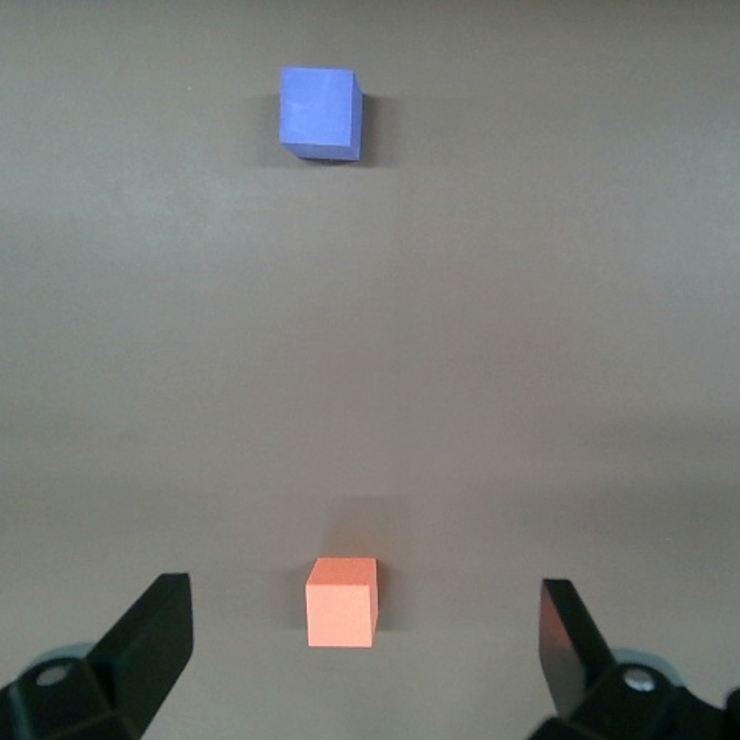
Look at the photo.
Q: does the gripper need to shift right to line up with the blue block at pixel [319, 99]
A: No
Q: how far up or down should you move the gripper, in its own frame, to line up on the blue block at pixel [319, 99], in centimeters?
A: 24.2 centimeters up
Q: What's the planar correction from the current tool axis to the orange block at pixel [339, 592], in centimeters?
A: 5.1 centimeters to the left and 18.7 centimeters down
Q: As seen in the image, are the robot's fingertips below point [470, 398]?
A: Yes
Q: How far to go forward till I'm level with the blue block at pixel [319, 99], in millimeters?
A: Roughly 348 millimeters
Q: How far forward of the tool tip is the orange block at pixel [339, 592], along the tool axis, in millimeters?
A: Roughly 367 millimeters
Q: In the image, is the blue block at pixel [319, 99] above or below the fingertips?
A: Above
